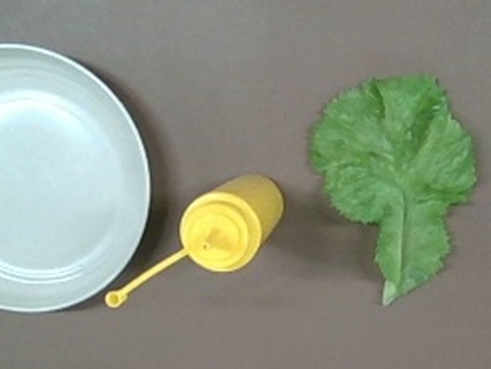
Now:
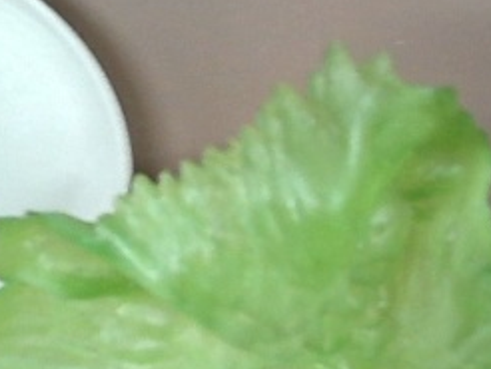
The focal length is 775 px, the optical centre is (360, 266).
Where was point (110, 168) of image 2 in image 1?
[138, 192]
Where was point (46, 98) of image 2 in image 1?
[100, 149]
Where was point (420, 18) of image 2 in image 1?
[348, 92]
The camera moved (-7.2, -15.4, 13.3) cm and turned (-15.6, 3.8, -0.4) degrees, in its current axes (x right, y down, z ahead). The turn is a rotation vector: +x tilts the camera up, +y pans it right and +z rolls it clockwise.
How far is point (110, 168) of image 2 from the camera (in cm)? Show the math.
In image 1: (138, 192)
Lens distortion: small
Corrected for the turn = (138, 192) rotated by (15.6, -3.8, 0.4) degrees = (65, -39)
Shift in y = -39 - 168 = -207 px
Pixels from centre = -39 - 266 = -305 px
Depth = (focal length · move down - pixels from centre · move ahead) / shift = (775 · (-15.4) - (-305) · 13.3) / (-207) = (-11935 - (-4056.5)) / (-207) = -7878.5 / (-207) = 38.1 cm
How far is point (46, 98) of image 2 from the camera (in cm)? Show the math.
In image 1: (100, 149)
Lens distortion: small
Corrected for the turn = (100, 149) rotated by (15.6, -3.8, 0.4) degrees = (18, -91)
Shift in y = -91 - 98 = -189 px
Pixels from centre = -91 - 266 = -357 px
Depth = (focal length · move down - pixels from centre · move ahead) / shift = (775 · (-15.4) - (-357) · 13.3) / (-189) = (-11935 - (-4748.1)) / (-189) = -7186.9 / (-189) = 38.0 cm
